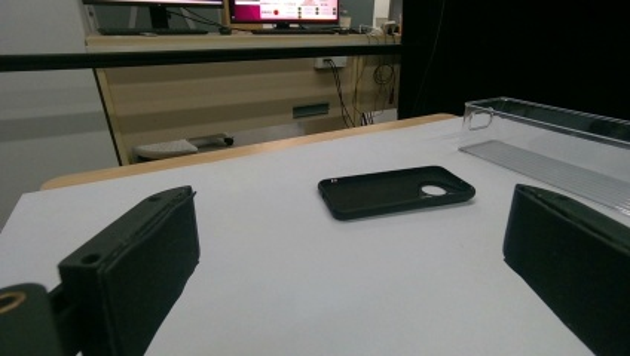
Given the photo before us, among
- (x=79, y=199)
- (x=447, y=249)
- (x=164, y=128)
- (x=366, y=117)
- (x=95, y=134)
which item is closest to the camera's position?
(x=447, y=249)

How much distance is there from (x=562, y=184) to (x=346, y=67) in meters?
1.443

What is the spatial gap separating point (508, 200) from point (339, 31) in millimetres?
1643

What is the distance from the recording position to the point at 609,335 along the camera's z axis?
0.063 meters

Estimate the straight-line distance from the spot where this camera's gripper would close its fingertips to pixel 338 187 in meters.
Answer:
0.268

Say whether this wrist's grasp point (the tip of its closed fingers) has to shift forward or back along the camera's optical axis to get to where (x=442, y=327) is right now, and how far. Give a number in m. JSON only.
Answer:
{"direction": "forward", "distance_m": 0.096}

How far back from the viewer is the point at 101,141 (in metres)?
1.272

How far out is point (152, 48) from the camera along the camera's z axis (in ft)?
3.982

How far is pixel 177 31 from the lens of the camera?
148.3 cm

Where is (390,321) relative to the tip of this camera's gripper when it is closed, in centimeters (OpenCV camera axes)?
(3.9, 8.7, 9.9)

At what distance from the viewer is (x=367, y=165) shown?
1.473ft

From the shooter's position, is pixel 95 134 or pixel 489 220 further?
pixel 95 134

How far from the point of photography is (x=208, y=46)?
131.4cm

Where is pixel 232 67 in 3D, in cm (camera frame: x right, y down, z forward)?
(-37.1, -49.3, 143.1)

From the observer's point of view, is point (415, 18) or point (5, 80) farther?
point (415, 18)

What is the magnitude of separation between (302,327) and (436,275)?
0.114 metres

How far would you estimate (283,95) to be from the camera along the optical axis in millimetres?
1599

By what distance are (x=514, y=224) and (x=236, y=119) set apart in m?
1.545

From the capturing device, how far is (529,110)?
46.6 cm

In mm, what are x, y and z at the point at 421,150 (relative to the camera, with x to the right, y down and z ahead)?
(164, -43, 502)

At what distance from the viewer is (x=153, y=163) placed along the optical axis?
1.625ft

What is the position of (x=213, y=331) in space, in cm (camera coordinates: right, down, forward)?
(-6.6, 9.8, 20.5)

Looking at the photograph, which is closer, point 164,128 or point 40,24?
point 40,24

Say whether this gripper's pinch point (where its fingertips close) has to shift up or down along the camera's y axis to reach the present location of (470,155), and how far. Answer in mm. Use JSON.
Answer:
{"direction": "up", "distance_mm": 42}

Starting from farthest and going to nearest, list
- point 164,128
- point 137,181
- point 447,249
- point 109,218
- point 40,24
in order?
point 164,128 → point 40,24 → point 137,181 → point 109,218 → point 447,249

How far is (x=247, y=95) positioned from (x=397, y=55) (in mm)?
889

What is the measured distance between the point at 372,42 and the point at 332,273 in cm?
154.7
